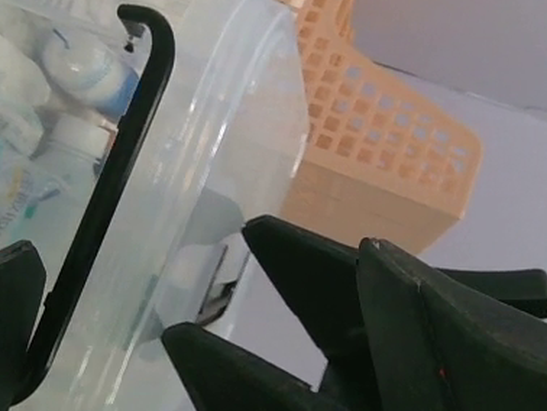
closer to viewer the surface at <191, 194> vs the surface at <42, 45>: surface at <191, 194>
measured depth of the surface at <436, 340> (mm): 98
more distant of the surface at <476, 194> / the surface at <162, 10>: surface at <476, 194>
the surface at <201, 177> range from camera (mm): 160
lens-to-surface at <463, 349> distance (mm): 88
